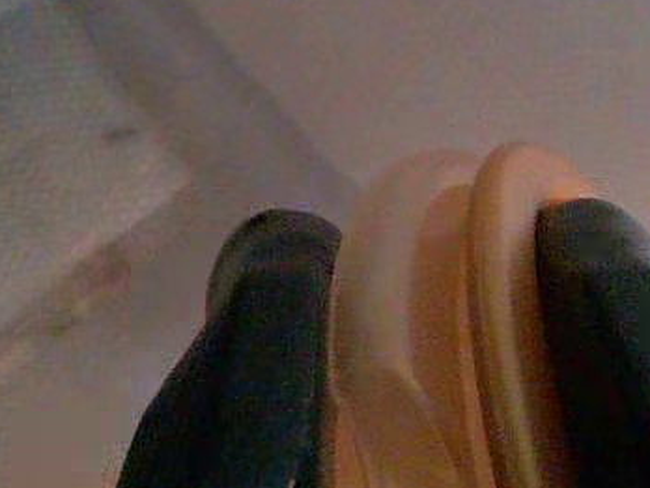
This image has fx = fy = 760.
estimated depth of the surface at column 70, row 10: 64.0 centimetres
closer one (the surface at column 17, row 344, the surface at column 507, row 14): the surface at column 507, row 14
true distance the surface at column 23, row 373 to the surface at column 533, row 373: 60.3 centimetres
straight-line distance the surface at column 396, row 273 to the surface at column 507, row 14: 31.1 centimetres
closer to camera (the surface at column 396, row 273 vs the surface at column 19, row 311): the surface at column 396, row 273
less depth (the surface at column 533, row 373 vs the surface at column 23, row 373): the surface at column 533, row 373
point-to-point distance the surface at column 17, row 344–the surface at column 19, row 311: 2.6 centimetres
